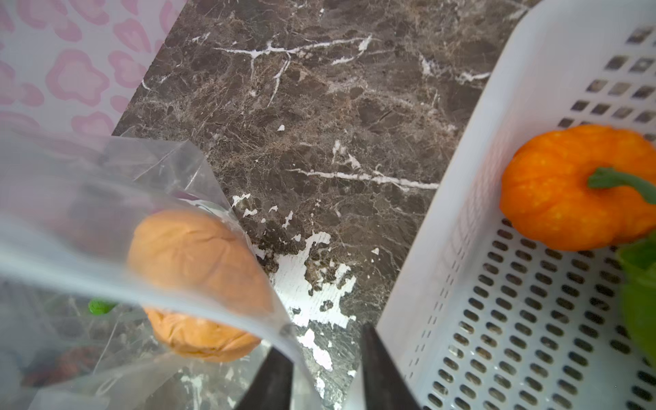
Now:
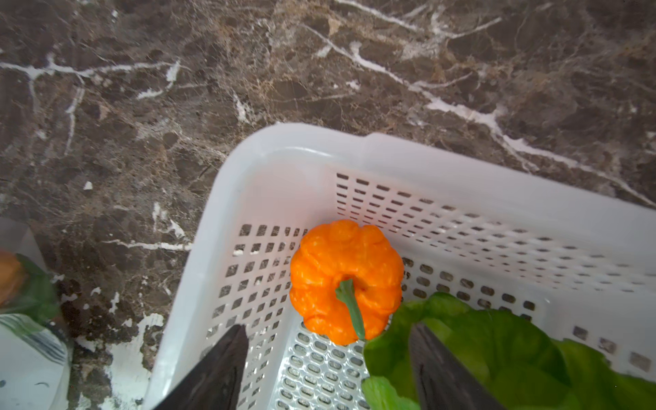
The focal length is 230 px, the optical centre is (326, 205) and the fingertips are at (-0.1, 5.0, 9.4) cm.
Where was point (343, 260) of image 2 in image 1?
[599, 149]
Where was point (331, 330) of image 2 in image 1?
[585, 217]
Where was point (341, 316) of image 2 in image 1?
[598, 201]
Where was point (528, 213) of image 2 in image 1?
out of view
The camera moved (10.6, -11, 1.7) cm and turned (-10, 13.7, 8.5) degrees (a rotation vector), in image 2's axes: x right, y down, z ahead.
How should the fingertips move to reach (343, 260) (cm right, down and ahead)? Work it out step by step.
Match in image 1: (599, 149)
Lens distortion: small
Corrected for the turn = (599, 149) rotated by (10, -13.7, -8.5) degrees = (495, 90)
Disparity in y = 90 − 260 = -170 px
Pixels from centre = 90 − 205 = -115 px
Depth = (focal length × move down − pixels from centre × move ahead) ÷ disparity = (230 × (-11) − (-115) × 1.7) ÷ (-170) = (-2530 − (-195.5)) ÷ (-170) = -2334.5 ÷ (-170) = 13.7 cm
Right of the camera ≈ 1.0 cm
Down from the camera ≈ 3.1 cm
Offset = (right, down, depth) − fingertips = (1.0, 3.1, 13.7) − (-0.1, 5.0, 9.4) = (1.1, -1.9, 4.3) cm
Is that point where the fingertips would close? no
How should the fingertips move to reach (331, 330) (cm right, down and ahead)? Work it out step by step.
Match in image 1: (585, 217)
Lens distortion: small
Corrected for the turn = (585, 217) rotated by (10, -13.7, -8.5) degrees = (485, 150)
Disparity in y = 150 − 330 = -180 px
Pixels from centre = 150 − 205 = -55 px
Depth = (focal length × move down − pixels from centre × move ahead) ÷ disparity = (230 × (-11) − (-55) × 1.7) ÷ (-180) = (-2530 − (-93.5)) ÷ (-180) = -2436.5 ÷ (-180) = 13.5 cm
Right of the camera ≈ 0.3 cm
Down from the camera ≈ 6.8 cm
Offset = (right, down, depth) − fingertips = (0.3, 6.8, 13.5) − (-0.1, 5.0, 9.4) = (0.4, 1.8, 4.1) cm
Is that point where the fingertips would close? no
